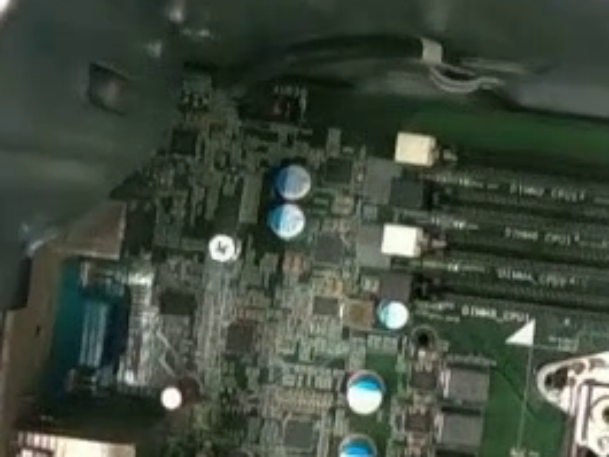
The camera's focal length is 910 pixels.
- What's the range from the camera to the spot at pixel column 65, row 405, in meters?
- It's 0.214 meters away.
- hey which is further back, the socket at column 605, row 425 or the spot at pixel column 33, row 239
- The socket at column 605, row 425 is farther.
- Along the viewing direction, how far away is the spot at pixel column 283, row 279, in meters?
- The depth is 0.222 meters.
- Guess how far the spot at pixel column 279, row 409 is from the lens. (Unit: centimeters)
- Its depth is about 22.3 centimeters.
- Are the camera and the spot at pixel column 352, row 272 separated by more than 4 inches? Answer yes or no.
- yes
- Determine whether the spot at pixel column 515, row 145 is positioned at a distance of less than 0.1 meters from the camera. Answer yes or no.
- no
